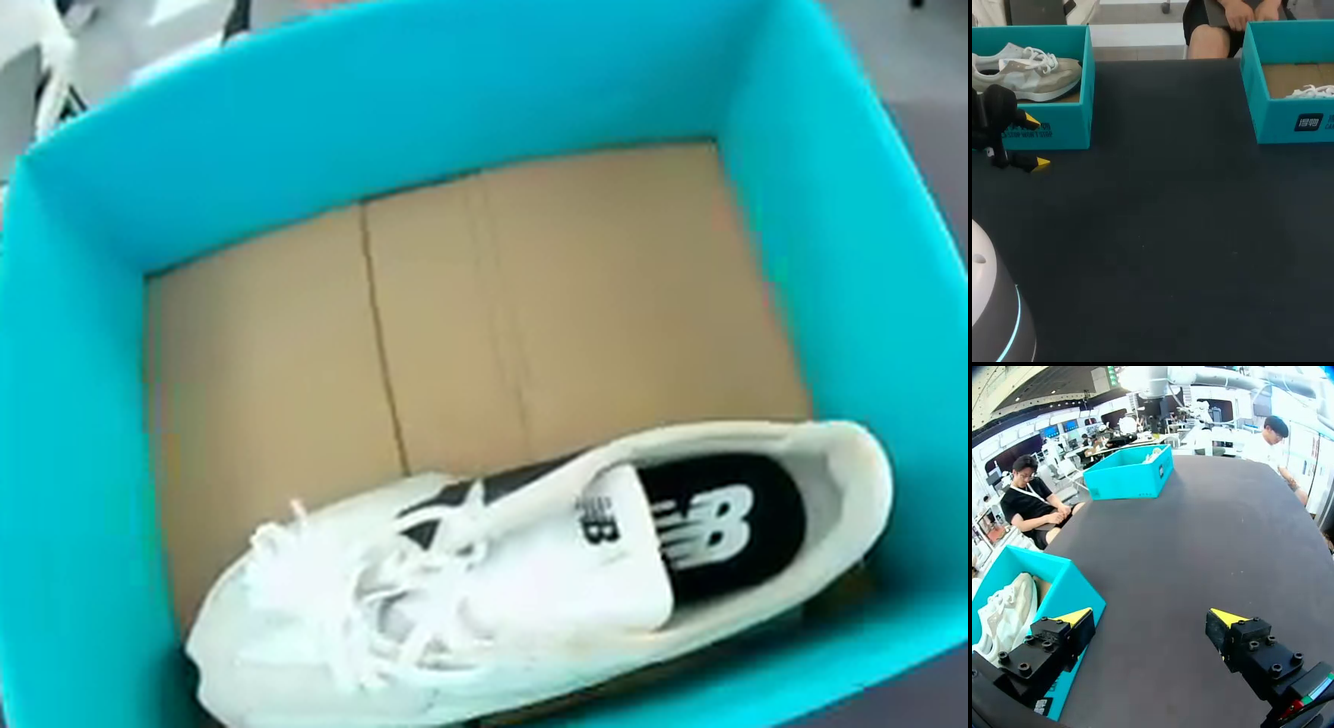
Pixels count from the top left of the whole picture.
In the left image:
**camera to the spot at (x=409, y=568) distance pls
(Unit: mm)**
219 millimetres.

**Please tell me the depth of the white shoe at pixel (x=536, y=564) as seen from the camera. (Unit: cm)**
20.6 centimetres.

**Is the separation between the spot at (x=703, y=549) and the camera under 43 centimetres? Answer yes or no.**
Yes.

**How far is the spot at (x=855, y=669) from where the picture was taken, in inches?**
5.8 inches.

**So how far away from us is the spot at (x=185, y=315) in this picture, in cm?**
36.4 centimetres.

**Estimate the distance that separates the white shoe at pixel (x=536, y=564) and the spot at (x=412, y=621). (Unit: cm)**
4.7 centimetres.

